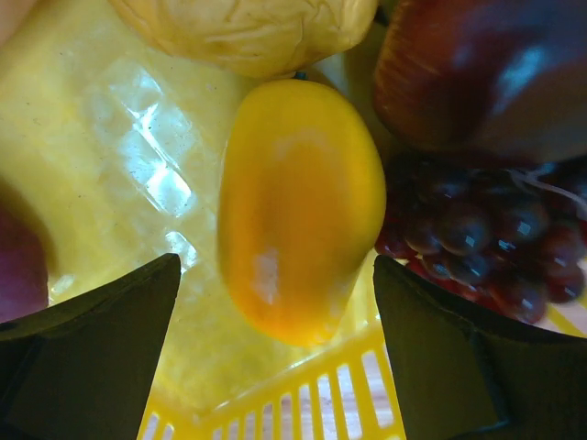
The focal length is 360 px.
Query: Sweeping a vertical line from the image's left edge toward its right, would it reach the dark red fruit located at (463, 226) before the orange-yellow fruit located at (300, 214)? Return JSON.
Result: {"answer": "no"}
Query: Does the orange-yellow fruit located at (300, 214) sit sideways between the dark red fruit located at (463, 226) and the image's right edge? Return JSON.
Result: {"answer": "no"}
